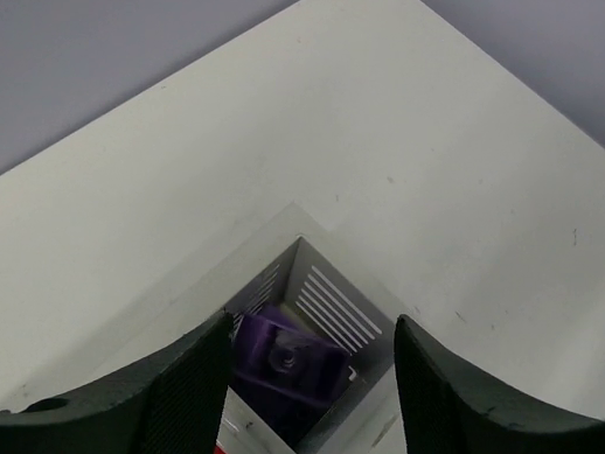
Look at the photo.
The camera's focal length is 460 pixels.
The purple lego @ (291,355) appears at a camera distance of 0.242 m.
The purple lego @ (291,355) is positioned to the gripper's left.
